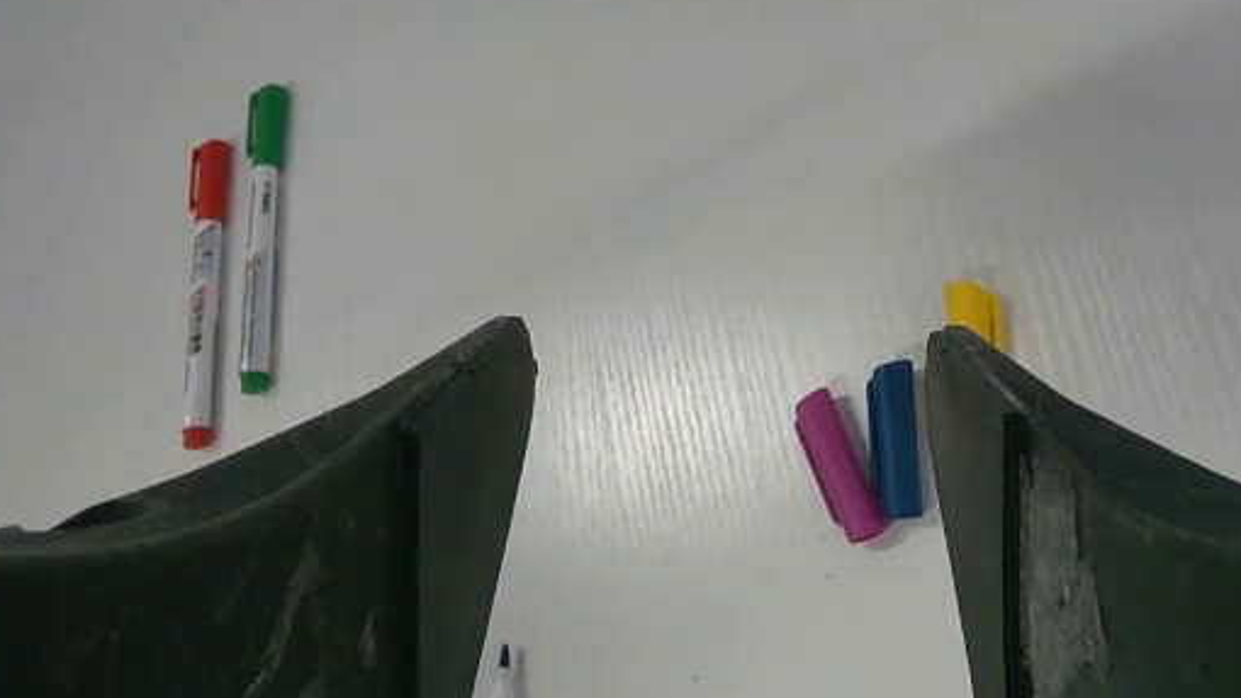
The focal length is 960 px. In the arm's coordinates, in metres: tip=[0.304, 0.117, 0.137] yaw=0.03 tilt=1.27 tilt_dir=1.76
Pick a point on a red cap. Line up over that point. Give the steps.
Red cap: pixel (215, 156)
Spot straight below the gripper: (970, 440)
Gap right in the image ≈ -0.331 m
Gap up in the image ≈ 0.141 m
Image right, in the arm's axes = (cos(yaw), sin(yaw)) = (cos(0.03), sin(0.03)) = (1.000, 0.030)
Image up, in the arm's axes = (-sin(yaw), cos(yaw)) = (-0.030, 1.000)
Move = gap right × image right + gap up × image up = -0.331 × (1.000, 0.030) + 0.141 × (-0.030, 1.000) = (-0.335, 0.131) m
Goal = tip + move = (0.304, 0.117) + (-0.335, 0.131) = (-0.031, 0.248) m
Distance to move = √((-0.335)² + 0.131²) = 0.360 m
Already lined up (within 0.02 m)? 0.360 ≥ 0.02, so no
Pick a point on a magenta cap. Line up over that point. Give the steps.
Magenta cap: pixel (821, 429)
Spot straight below the gripper: (970, 440)
Gap right in the image ≈ -0.040 m
Gap up in the image ≈ 0.004 m
Image right, in the arm's axes = (cos(yaw), sin(yaw)) = (cos(0.03), sin(0.03)) = (1.000, 0.030)
Image up, in the arm's axes = (-sin(yaw), cos(yaw)) = (-0.030, 1.000)
Move = gap right × image right + gap up × image up = -0.040 × (1.000, 0.030) + 0.004 × (-0.030, 1.000) = (-0.040, 0.003) m
Goal = tip + move = (0.304, 0.117) + (-0.040, 0.003) = (0.264, 0.120) m
Distance to move = √((-0.040)² + 0.003²) = 0.040 m
Already lined up (within 0.02 m)? 0.040 ≥ 0.02, so no
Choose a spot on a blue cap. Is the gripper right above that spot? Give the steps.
Blue cap: pixel (889, 392)
Spot straight below the gripper: (970, 440)
Gap right in the image ≈ -0.020 m
Gap up in the image ≈ 0.013 m
Image right, in the arm's axes = (cos(yaw), sin(yaw)) = (cos(0.03), sin(0.03)) = (1.000, 0.030)
Image up, in the arm's axes = (-sin(yaw), cos(yaw)) = (-0.030, 1.000)
Move = gap right × image right + gap up × image up = -0.020 × (1.000, 0.030) + 0.013 × (-0.030, 1.000) = (-0.020, 0.012) m
Goal = tip + move = (0.304, 0.117) + (-0.020, 0.012) = (0.284, 0.129) m
Distance to move = √((-0.020)² + 0.012²) = 0.023 m
Lined up (within 0.02 m)? 0.023 ≥ 0.02, so no
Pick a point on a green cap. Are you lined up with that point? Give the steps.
Green cap: pixel (268, 103)
Spot straight below the gripper: (970, 440)
Gap right in the image ≈ -0.298 m
Gap up in the image ≈ 0.160 m
Image right, in the arm's axes = (cos(yaw), sin(yaw)) = (cos(0.03), sin(0.03)) = (1.000, 0.030)
Image up, in the arm's axes = (-sin(yaw), cos(yaw)) = (-0.030, 1.000)
Move = gap right × image right + gap up × image up = -0.298 × (1.000, 0.030) + 0.160 × (-0.030, 1.000) = (-0.303, 0.151) m
Goal = tip + move = (0.304, 0.117) + (-0.303, 0.151) = (0.001, 0.268) m
Distance to move = √((-0.303)² + 0.151²) = 0.339 m
Lined up (within 0.02 m)? 0.339 ≥ 0.02, so no
